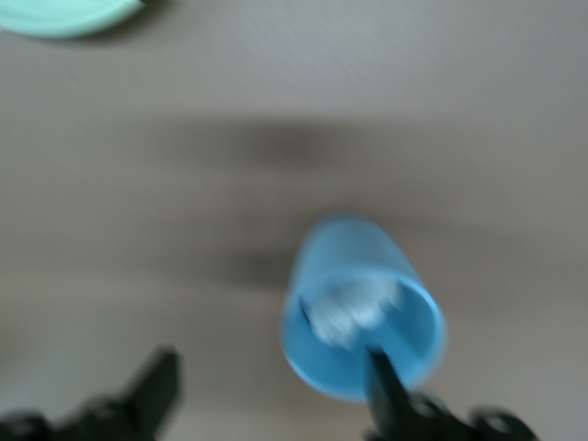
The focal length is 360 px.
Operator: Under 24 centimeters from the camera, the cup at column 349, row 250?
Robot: yes
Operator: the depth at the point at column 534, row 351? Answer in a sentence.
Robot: The camera is 30.3 centimeters from the point at column 534, row 351.
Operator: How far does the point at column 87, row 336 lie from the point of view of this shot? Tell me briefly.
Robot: Somewhere near 31.7 centimeters.
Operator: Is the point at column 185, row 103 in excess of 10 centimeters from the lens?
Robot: yes
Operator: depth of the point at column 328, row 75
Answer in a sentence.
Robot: It's about 22.9 centimeters away.
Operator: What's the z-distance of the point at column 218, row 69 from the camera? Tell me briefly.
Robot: Approximately 23.1 centimeters.
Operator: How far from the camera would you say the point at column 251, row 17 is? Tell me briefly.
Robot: About 21.9 centimeters.
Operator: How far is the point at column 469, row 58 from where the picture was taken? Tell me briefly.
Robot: Around 22.2 centimeters.
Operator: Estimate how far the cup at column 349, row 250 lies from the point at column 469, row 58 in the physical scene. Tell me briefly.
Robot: Best guess: 14.3 centimeters.
